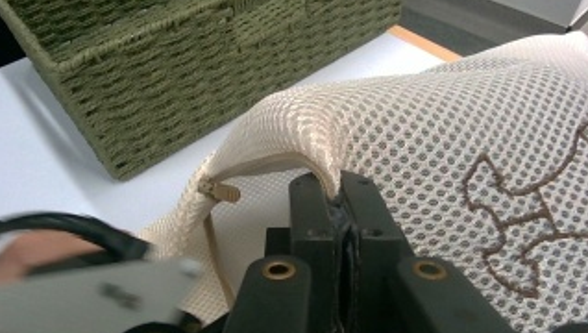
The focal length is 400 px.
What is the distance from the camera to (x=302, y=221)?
0.280 feet

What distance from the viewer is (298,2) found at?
1.198ft

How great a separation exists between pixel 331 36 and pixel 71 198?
29.1cm

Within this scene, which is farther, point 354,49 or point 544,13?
point 544,13

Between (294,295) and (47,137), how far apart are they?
424 millimetres

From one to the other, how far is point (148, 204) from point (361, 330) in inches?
11.67

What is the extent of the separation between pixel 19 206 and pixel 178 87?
17.7 centimetres

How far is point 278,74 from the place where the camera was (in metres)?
0.398

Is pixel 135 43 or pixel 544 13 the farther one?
pixel 544 13

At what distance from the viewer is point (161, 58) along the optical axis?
0.313m

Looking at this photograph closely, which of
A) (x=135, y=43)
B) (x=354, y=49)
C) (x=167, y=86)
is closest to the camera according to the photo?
(x=135, y=43)

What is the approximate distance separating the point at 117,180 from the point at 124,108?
77 millimetres

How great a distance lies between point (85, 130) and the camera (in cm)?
31.3

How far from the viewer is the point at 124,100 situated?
313mm

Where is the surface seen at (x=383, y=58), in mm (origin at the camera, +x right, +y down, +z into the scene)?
(98, -118, 444)

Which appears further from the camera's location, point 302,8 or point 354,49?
point 354,49

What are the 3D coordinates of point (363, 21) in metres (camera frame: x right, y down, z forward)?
(0.073, -0.153, 0.431)

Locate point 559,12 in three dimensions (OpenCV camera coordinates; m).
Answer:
(0.849, -0.493, 1.294)

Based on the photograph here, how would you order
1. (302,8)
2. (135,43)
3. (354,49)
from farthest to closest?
1. (354,49)
2. (302,8)
3. (135,43)

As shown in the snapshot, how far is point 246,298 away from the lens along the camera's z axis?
63 millimetres

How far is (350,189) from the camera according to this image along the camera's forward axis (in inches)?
4.03

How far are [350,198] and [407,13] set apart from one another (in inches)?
65.07

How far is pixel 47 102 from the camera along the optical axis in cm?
43.9
